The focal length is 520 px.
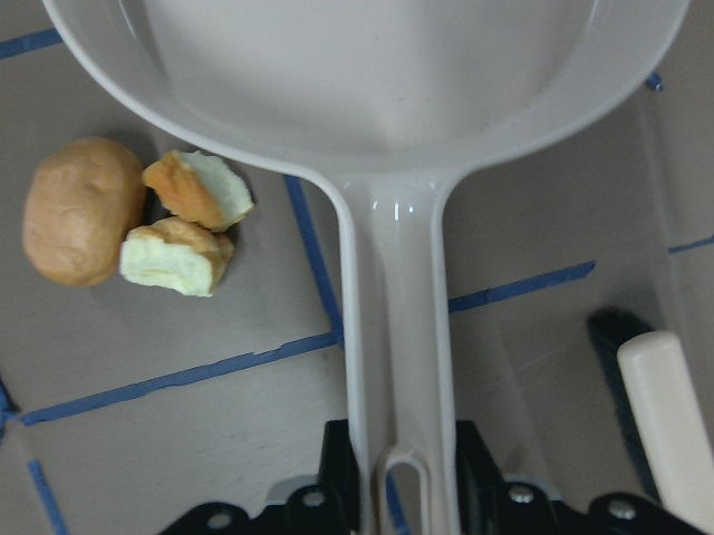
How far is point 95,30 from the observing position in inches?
7.06

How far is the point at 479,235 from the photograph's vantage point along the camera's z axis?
1.171 ft

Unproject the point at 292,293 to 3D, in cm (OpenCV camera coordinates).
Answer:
(-4.7, 1.7, 35.9)

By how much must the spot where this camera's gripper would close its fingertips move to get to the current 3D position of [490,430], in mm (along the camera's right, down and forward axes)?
(82, 60, 216)

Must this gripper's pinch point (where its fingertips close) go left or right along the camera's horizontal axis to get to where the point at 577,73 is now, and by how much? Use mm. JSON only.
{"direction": "right", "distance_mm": 72}

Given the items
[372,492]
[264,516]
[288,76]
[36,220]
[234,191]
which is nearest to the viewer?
[264,516]

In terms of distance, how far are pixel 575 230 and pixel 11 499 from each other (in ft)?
1.461

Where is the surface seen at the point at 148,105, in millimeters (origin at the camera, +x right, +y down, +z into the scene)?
(-73, -57, 179)

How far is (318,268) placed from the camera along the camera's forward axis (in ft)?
1.172

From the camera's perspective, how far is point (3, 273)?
0.351 meters

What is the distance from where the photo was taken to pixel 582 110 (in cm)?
17.9

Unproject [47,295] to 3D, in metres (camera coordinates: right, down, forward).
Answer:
(-0.214, 0.018, 0.354)

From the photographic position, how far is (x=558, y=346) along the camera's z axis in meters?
0.369

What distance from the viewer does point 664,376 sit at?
316mm

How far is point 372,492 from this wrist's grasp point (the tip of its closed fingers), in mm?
22

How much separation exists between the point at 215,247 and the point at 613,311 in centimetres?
27.5

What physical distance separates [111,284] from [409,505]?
0.935 ft

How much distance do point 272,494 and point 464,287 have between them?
201mm

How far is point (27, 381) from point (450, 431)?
1.118 feet

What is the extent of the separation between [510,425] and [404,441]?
0.851 feet

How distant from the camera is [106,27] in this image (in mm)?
187

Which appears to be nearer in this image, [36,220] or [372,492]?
[372,492]

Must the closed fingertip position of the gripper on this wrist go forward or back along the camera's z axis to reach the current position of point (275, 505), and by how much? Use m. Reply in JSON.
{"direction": "back", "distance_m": 0.040}

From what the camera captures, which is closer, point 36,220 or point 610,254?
point 36,220

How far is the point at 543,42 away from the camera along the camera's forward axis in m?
0.208

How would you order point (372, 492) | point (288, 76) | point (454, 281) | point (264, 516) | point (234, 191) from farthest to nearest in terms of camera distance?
point (454, 281) > point (234, 191) > point (288, 76) > point (372, 492) > point (264, 516)

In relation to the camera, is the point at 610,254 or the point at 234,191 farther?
the point at 610,254
